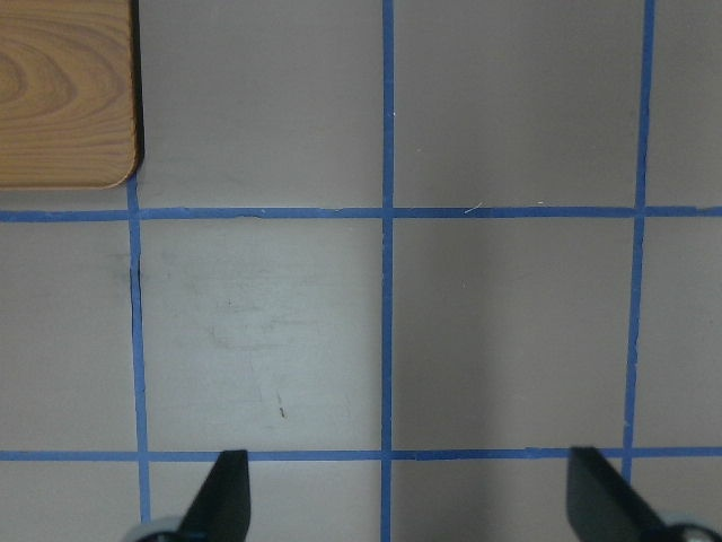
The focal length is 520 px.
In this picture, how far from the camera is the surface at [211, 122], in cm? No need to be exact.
49 cm.
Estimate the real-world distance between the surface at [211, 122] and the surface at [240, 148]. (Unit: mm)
36 mm.
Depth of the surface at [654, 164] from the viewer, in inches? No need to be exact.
19 in.
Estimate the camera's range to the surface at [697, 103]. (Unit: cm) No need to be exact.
49 cm.
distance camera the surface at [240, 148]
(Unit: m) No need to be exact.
0.49 m.
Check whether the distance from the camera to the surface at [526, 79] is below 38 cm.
No.
